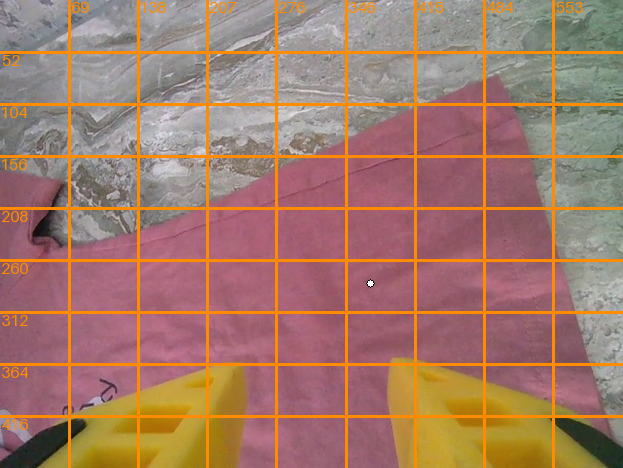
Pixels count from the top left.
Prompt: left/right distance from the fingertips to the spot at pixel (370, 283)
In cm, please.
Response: right: 3.3 centimeters

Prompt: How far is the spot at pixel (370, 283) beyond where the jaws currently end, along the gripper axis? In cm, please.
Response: ~11.9 centimeters

